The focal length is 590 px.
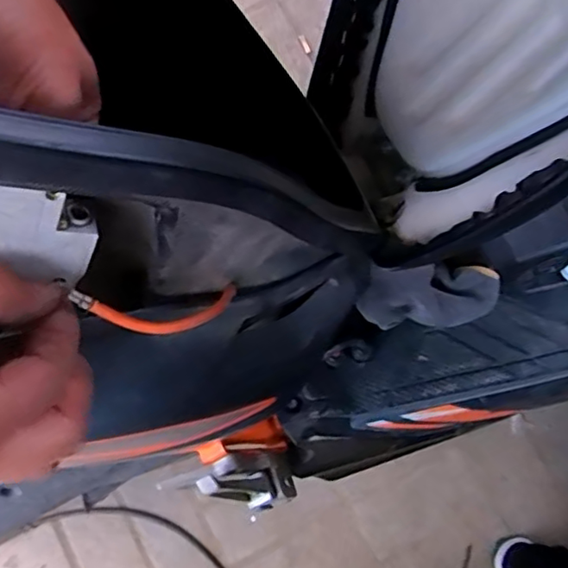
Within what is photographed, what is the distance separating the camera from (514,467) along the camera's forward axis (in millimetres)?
881

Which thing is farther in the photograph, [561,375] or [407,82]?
[561,375]

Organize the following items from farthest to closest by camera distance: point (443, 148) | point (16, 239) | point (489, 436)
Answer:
point (489, 436) → point (443, 148) → point (16, 239)

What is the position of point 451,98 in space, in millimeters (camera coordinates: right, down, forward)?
(110, -122, 388)

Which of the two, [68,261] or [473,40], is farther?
[473,40]

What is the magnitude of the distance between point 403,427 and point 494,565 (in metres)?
0.433

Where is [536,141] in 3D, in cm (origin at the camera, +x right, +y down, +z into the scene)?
(13.7, -7.8, 31.9)

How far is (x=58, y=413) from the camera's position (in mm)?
229

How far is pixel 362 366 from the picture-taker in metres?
0.572

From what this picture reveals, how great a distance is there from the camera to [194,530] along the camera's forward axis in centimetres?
87.7

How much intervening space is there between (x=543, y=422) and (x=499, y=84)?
0.680 metres

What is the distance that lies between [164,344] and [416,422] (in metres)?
0.361

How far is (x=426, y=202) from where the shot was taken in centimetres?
38.6

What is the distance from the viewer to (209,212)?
0.783 feet

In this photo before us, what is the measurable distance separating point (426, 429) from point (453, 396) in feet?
0.166

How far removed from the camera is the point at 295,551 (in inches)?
34.52

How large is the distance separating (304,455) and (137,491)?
17.11 inches

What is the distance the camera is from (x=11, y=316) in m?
0.215

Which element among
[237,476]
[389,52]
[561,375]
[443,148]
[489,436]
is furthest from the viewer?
[489,436]

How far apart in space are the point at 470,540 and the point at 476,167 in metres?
0.703

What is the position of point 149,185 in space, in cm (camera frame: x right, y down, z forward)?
(-4.4, -3.2, 19.3)

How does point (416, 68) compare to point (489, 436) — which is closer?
point (416, 68)

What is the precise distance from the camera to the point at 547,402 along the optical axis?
0.642 metres
